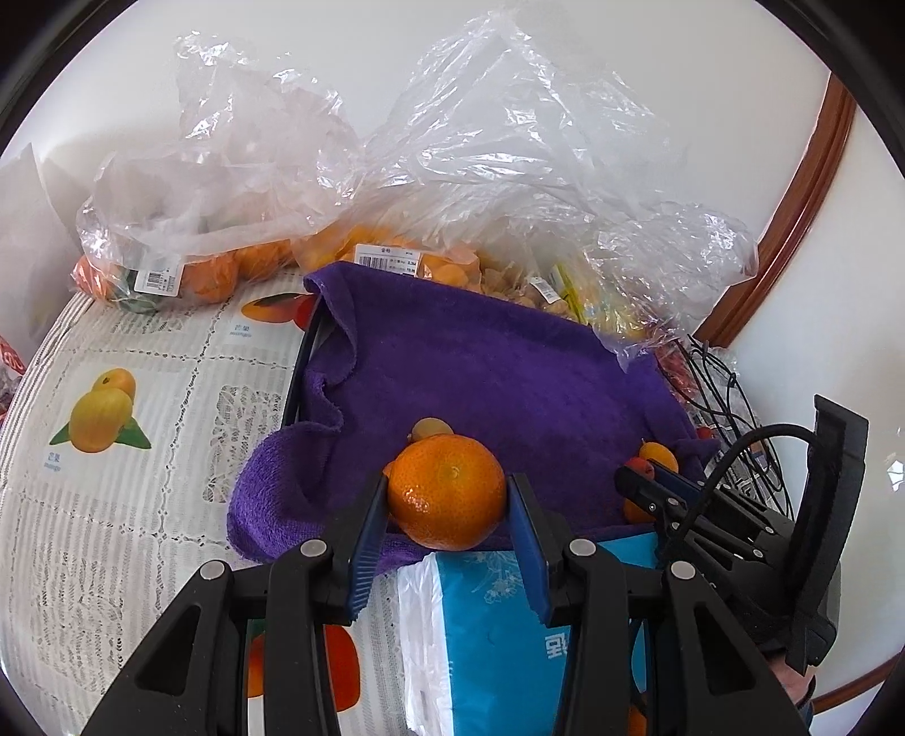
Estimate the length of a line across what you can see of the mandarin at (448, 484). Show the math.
True span ≈ 4.0 cm
Edges: (411, 539), (479, 442)
Span in pixels = √((479 - 411)² + (539 - 442)²) = 118 px
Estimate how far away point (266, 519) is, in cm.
12.0
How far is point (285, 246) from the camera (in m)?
0.255
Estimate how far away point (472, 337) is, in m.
0.295
